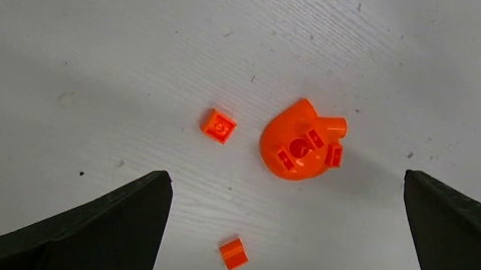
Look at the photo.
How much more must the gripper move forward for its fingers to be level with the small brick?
About 0.077 m
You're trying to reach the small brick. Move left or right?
Left
